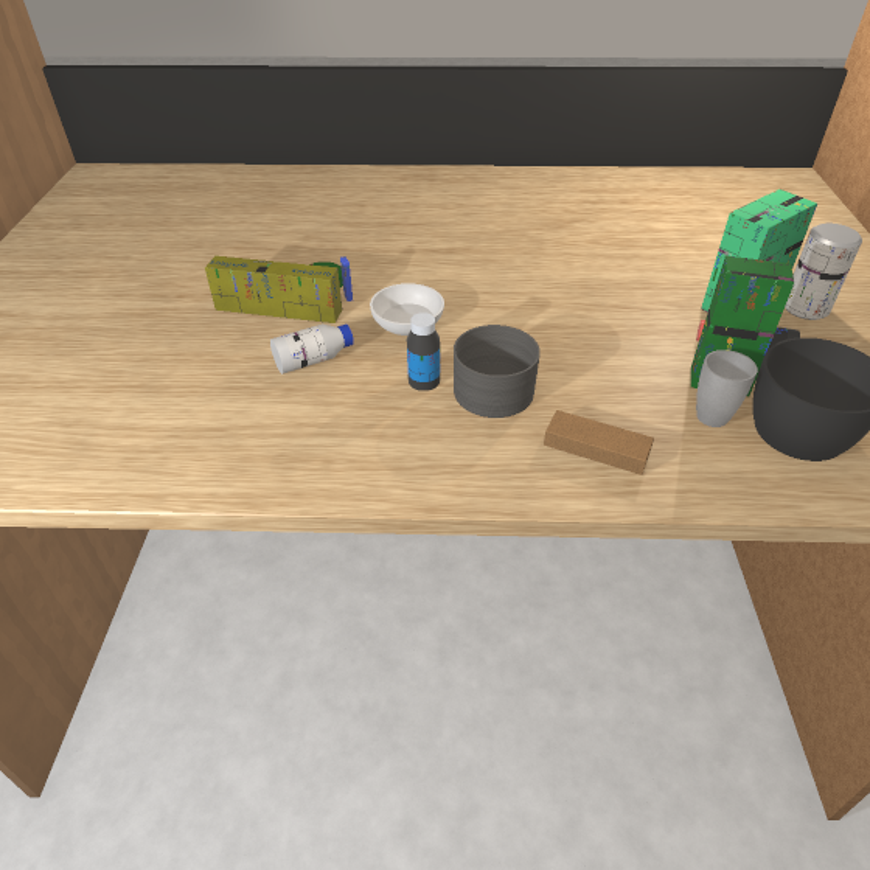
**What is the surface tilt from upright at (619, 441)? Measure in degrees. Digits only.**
90

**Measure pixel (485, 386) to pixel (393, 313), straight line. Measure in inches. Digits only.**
10

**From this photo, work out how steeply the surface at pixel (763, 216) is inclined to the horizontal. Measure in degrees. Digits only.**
1

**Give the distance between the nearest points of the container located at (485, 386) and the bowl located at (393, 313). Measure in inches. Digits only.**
3

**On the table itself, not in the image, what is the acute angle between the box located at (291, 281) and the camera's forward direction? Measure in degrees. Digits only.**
79

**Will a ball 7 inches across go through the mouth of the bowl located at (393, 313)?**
no

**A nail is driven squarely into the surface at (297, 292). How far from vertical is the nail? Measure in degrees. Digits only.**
90

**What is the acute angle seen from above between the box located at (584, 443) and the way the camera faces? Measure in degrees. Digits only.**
65

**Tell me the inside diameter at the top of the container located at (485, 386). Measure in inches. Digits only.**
4

